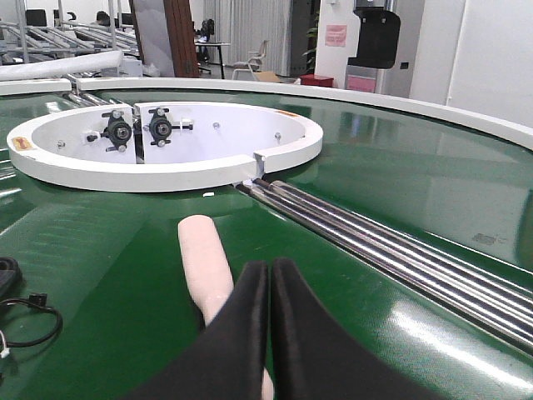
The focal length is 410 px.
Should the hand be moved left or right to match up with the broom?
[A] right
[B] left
B
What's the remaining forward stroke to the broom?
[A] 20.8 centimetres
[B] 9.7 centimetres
A
